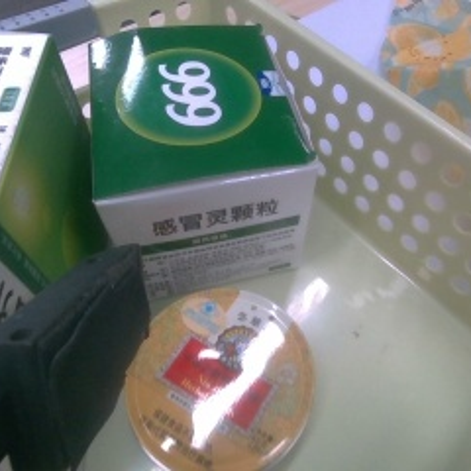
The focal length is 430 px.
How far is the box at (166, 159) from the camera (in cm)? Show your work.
True size ≈ 7.1 cm
Endpoints: (95, 175), (298, 130)
Size in pixels = √((298 - 95)² + (175 - 130)²) = 208 px
Distance = focal length × true size / size in pixels = 430 × 7.1 / 208 = 14.7 cm
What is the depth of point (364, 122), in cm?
18.3
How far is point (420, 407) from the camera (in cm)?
18.0
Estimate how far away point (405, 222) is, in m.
0.197
